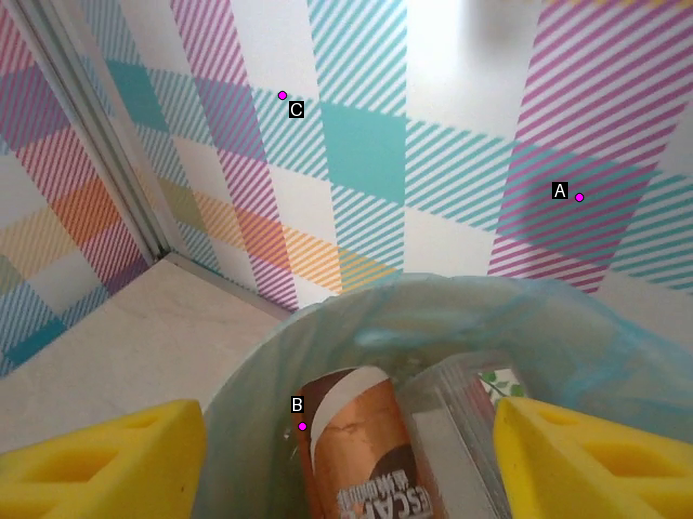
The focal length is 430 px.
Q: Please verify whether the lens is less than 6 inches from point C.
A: no
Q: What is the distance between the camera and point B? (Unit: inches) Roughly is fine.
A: Seen from the camera, point B lies at a depth of 8 inches.
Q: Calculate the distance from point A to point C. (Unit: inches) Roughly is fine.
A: The real-world distance between point A and point C is approximately 11 inches.
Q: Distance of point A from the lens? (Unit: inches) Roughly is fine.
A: Point A is at a depth of 12 inches.
